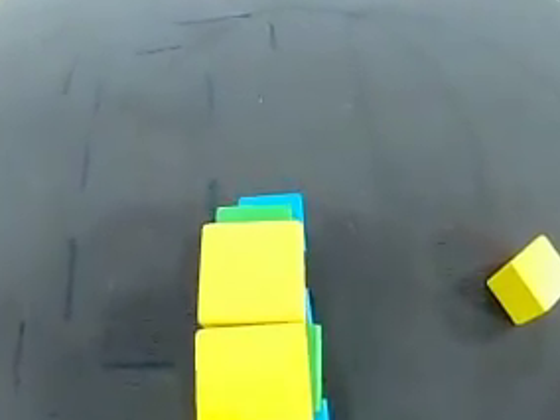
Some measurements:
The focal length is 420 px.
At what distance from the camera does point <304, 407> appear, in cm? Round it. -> 9 centimeters
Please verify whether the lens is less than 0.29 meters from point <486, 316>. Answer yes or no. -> Yes
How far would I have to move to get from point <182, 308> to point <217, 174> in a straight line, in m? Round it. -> 0.08 meters
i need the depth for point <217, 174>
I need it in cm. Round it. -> 24 centimeters
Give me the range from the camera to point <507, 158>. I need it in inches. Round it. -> 10 inches
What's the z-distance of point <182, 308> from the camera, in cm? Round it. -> 20 centimeters
